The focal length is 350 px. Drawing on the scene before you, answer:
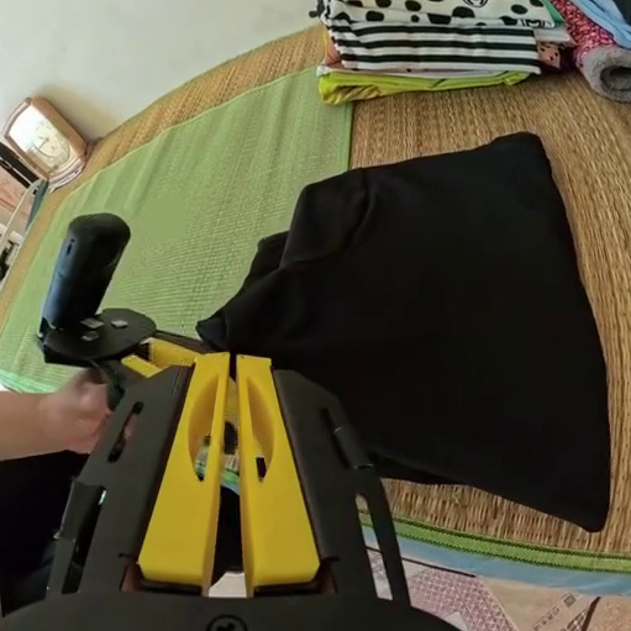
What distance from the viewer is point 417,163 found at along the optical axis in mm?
363

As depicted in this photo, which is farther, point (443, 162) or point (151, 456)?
point (443, 162)

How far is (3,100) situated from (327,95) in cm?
130.3

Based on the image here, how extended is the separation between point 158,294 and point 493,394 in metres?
0.454

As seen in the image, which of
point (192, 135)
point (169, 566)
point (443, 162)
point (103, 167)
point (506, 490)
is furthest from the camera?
point (103, 167)

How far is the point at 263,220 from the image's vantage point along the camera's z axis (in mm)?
459

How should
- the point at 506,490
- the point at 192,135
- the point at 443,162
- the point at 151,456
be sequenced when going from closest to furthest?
1. the point at 151,456
2. the point at 506,490
3. the point at 443,162
4. the point at 192,135

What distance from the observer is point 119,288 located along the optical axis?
55.5 centimetres

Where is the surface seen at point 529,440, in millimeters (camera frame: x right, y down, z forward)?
(152, 77, 213)

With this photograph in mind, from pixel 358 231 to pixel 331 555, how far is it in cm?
31.1

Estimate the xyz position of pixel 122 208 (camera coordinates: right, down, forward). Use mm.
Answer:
(-421, -260, 693)

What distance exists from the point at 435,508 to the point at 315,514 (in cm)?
21.4

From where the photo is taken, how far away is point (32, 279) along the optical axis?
82.0 cm

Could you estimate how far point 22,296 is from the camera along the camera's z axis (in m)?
0.805

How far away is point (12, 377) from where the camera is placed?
0.623 meters

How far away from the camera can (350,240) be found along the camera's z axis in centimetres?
33.6

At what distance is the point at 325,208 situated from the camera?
36.3cm

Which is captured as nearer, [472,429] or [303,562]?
[303,562]

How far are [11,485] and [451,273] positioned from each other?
640 millimetres

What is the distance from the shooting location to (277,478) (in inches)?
2.90

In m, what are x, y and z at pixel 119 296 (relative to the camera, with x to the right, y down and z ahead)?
(-0.338, -0.041, 0.541)

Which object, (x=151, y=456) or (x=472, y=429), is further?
(x=472, y=429)

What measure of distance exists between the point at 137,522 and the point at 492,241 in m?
0.324
